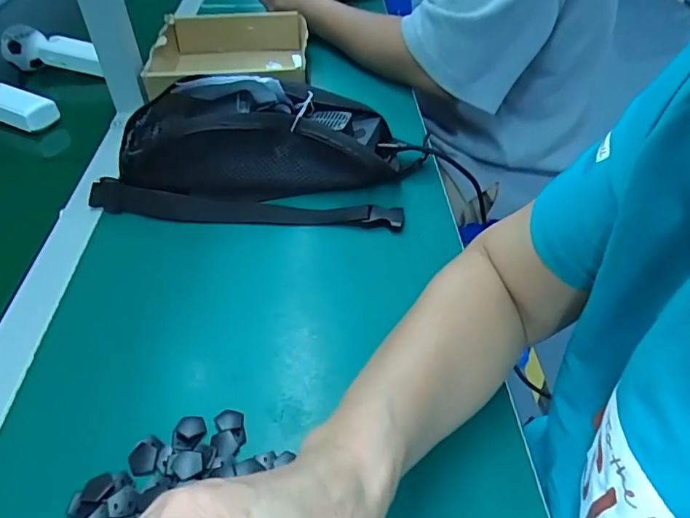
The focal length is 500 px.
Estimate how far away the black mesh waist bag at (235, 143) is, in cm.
51.3
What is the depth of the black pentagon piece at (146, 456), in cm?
31.8
